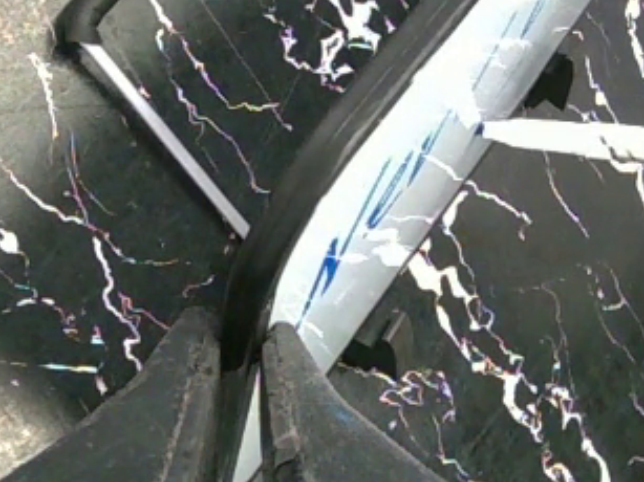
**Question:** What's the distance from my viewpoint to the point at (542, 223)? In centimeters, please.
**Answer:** roughly 41.5 cm

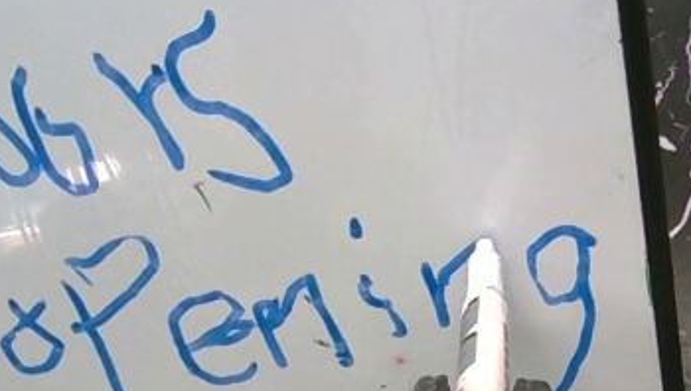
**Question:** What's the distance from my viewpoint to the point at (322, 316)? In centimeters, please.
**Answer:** roughly 22.4 cm

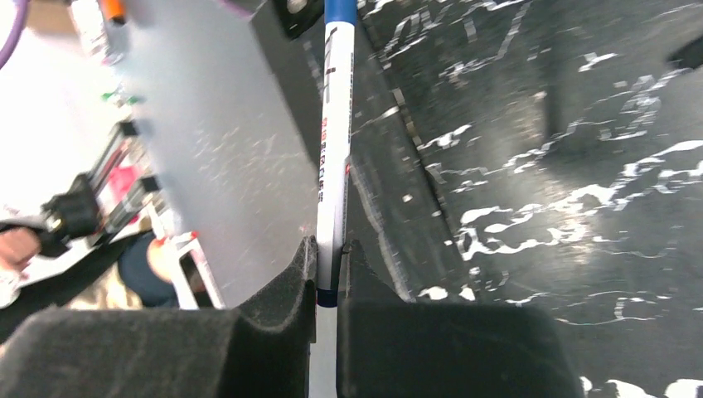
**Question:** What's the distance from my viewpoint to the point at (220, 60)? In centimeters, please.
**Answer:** roughly 44.4 cm

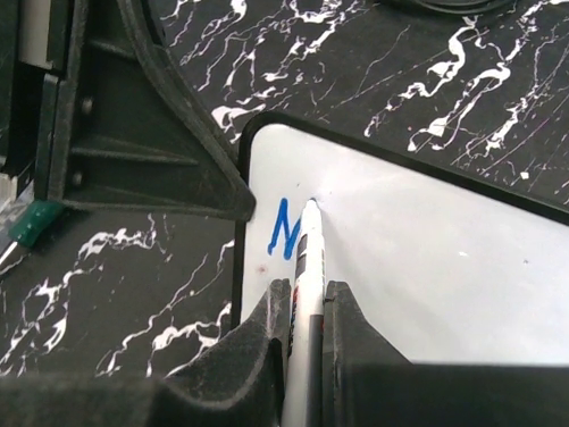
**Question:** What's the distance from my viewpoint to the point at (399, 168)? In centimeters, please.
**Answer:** roughly 17.7 cm

